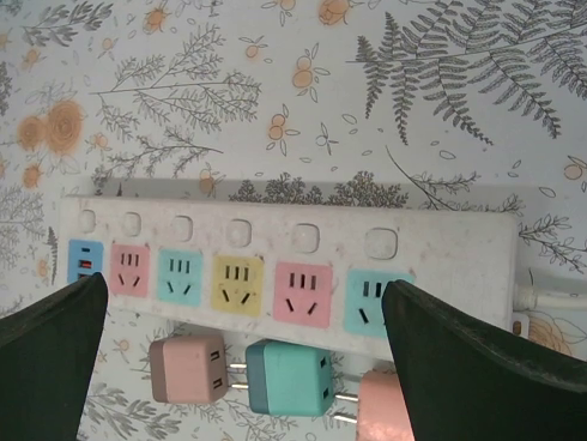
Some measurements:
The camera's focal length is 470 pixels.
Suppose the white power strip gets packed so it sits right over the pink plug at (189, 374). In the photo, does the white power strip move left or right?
left
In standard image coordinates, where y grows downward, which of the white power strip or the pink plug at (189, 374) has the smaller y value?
the white power strip
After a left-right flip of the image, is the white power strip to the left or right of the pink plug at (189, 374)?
left
